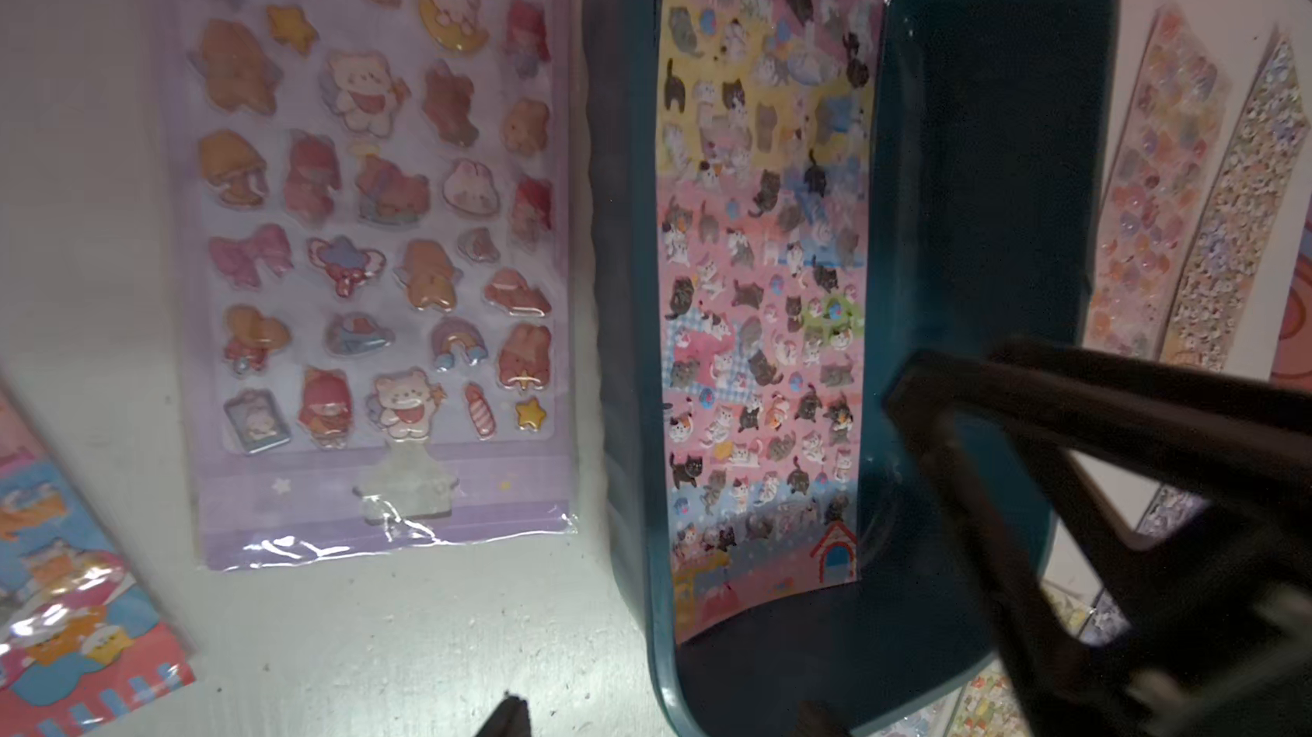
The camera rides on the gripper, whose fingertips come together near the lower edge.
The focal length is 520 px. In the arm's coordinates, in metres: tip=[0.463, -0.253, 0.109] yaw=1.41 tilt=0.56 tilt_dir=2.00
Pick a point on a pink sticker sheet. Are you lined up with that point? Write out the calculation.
Pink sticker sheet: at (42, 641)
Spot straight below the gripper: (533, 557)
Gap right in the picture ~ -0.117 m
Gap up in the picture ~ 0.001 m
Picture right, in the arm's axes = (cos(yaw), sin(yaw)) = (cos(1.41), sin(1.41)) = (0.160, 0.987)
Picture up, in the arm's axes = (-sin(yaw), cos(yaw)) = (-0.987, 0.160)
Move = gap right * picture right + gap up * picture up = -0.117 * (0.160, 0.987) + 0.001 * (-0.987, 0.160) = (-0.020, -0.115) m
New position = tip + move = (0.463, -0.253) + (-0.020, -0.115) = (0.443, -0.368) m
Distance to move = sqrt((-0.020)**2 + (-0.115)**2) = 0.117 m
Lined up (within 0.02 m)? 0.117 >= 0.02, so no
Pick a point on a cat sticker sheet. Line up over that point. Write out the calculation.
Cat sticker sheet: at (767, 67)
Spot straight below the gripper: (533, 557)
Gap right in the picture ~ 0.085 m
Gap up in the picture ~ 0.154 m
Picture right, in the arm's axes = (cos(yaw), sin(yaw)) = (cos(1.41), sin(1.41)) = (0.160, 0.987)
Picture up, in the arm's axes = (-sin(yaw), cos(yaw)) = (-0.987, 0.160)
Move = gap right * picture right + gap up * picture up = 0.085 * (0.160, 0.987) + 0.154 * (-0.987, 0.160) = (-0.138, 0.109) m
New position = tip + move = (0.463, -0.253) + (-0.138, 0.109) = (0.325, -0.144) m
Distance to move = sqrt((-0.138)**2 + 0.109**2) = 0.176 m
Lined up to begin with (within 0.02 m)? 0.176 >= 0.02, so no
